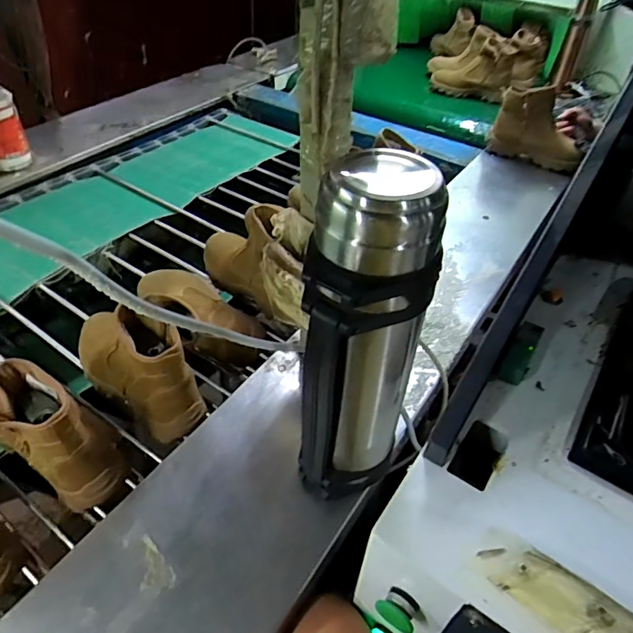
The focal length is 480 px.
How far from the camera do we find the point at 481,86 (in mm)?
1579

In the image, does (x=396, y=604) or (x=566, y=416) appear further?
(x=566, y=416)

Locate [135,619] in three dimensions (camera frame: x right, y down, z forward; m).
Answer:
(-0.186, 0.312, 0.491)

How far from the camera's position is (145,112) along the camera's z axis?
141.7cm

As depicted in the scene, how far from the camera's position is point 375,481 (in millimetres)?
606

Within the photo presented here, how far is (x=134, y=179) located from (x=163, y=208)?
0.165 meters

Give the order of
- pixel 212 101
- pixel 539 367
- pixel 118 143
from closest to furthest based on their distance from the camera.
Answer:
pixel 539 367 → pixel 118 143 → pixel 212 101

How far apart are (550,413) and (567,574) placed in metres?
0.162

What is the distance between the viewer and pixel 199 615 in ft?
1.630

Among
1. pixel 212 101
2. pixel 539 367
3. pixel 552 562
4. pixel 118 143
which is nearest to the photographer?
pixel 552 562

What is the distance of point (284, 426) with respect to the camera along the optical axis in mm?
662

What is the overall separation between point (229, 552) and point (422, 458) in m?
0.249

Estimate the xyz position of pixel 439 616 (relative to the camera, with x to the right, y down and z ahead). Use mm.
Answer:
(111, 271, 431)

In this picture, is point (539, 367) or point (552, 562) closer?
point (552, 562)

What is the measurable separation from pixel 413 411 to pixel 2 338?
103.0 centimetres

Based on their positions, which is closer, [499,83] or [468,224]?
[468,224]

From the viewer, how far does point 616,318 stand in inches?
23.84

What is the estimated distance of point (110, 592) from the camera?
506mm

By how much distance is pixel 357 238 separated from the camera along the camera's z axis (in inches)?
14.60

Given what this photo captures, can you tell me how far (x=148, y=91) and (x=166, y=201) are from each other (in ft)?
2.111

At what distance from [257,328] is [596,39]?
5.743 ft

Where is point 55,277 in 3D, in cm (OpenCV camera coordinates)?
(-51.1, -7.6, 93.3)

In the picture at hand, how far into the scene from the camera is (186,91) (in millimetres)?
1563
